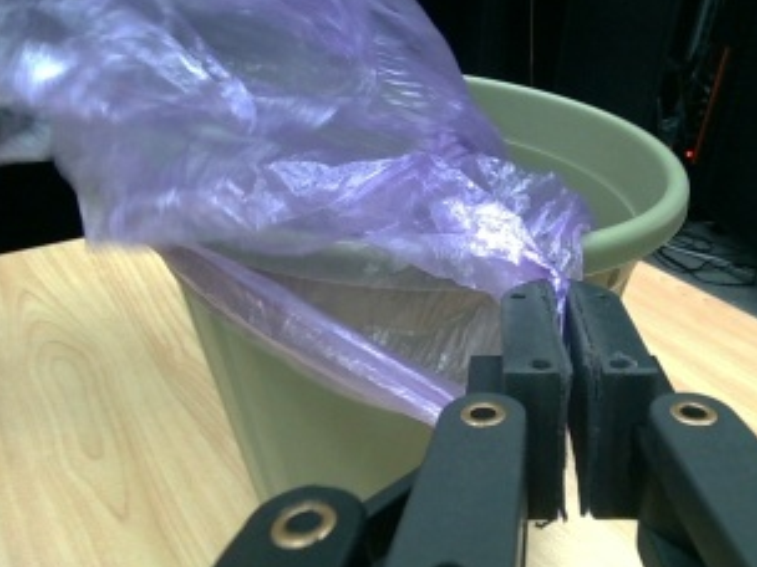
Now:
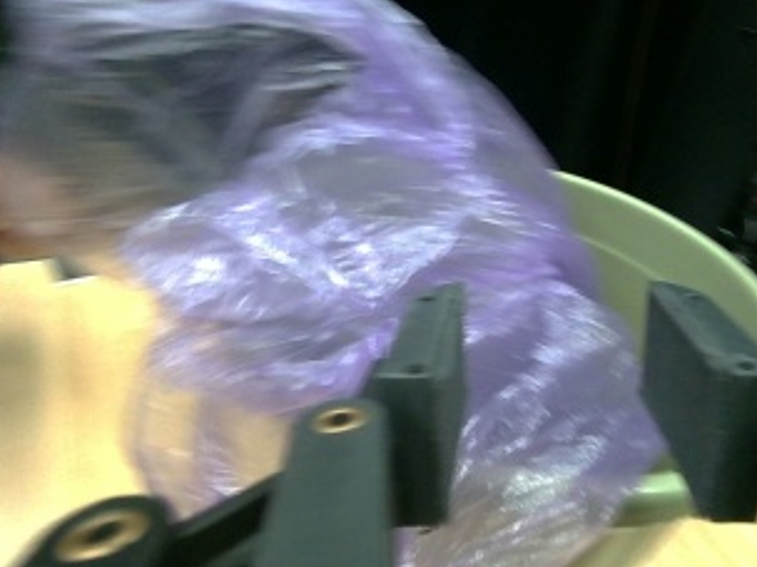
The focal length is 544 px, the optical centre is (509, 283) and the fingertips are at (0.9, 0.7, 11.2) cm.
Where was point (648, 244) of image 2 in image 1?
[564, 134]
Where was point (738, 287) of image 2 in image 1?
[644, 150]
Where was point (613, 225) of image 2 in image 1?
[527, 120]
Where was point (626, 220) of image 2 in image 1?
[540, 113]
